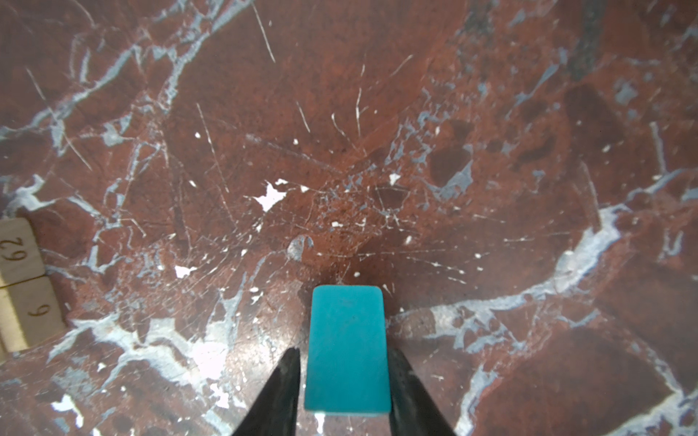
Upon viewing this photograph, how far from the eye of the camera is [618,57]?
0.307ft

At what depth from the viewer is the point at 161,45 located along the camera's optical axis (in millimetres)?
98

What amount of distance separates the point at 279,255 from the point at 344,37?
0.086 meters

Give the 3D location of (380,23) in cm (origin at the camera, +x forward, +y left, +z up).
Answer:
(9.4, -1.6, 7.1)

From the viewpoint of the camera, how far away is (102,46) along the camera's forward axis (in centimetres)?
9.8

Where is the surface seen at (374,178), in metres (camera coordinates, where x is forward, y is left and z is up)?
(0.101, -0.014, 0.016)

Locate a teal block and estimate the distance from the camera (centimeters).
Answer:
(346, 347), 9.1 centimeters

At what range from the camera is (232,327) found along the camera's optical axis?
0.111 meters

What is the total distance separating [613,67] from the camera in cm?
9.4

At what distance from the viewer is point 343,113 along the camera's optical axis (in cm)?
9.9

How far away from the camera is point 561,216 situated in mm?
101

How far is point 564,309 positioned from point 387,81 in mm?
117

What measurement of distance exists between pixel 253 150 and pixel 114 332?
0.102m

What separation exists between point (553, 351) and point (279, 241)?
0.421 ft

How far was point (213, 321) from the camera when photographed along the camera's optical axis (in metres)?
0.111

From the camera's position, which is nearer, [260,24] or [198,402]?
[260,24]
